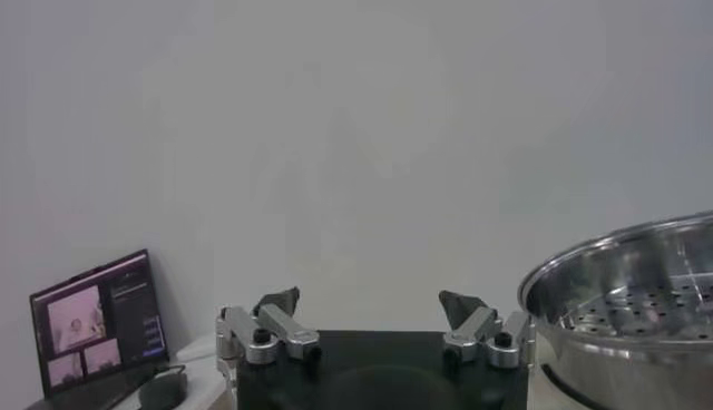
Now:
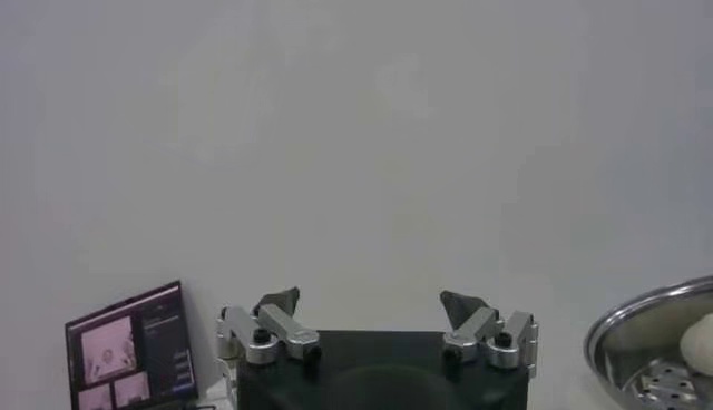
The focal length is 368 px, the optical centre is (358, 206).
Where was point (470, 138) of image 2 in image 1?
[428, 104]
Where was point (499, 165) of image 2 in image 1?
[455, 130]
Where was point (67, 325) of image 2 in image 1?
[32, 297]
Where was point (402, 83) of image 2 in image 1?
[363, 48]
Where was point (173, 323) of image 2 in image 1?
[141, 290]
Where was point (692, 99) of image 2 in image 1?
[631, 66]
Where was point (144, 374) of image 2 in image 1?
[114, 341]
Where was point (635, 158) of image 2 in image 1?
[580, 123]
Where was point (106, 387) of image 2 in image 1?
[76, 355]
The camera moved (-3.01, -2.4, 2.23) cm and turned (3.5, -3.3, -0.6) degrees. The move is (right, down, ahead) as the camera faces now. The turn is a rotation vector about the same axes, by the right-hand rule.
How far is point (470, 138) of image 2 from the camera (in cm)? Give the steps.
Same point in image 1: (428, 104)
Lens distortion: small
With the camera's turn undone = (428, 104) rotated by (-3.5, 3.3, 0.6) degrees = (450, 128)
Shift in x = 450 - 470 = -20 px
Pixels from centre = 450 - 358 = 92 px
Depth = (focal length * move right - pixels from centre * move ahead) / shift = (368 * (-3.01) - 92 * 2.23) / (-20) = (-1107.68 - 205.16) / (-20) = -1312.84 / (-20) = 65.6 cm
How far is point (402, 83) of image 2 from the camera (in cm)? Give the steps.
Same point in image 1: (363, 48)
Lens distortion: small
With the camera's turn undone = (363, 48) rotated by (-3.5, 3.3, 0.6) degrees = (385, 74)
Shift in x = 385 - 402 = -17 px
Pixels from centre = 385 - 358 = 27 px
Depth = (focal length * move right - pixels from centre * move ahead) / shift = (368 * (-3.01) - 27 * 2.23) / (-17) = (-1107.68 - 60.21) / (-17) = -1167.89 / (-17) = 68.7 cm
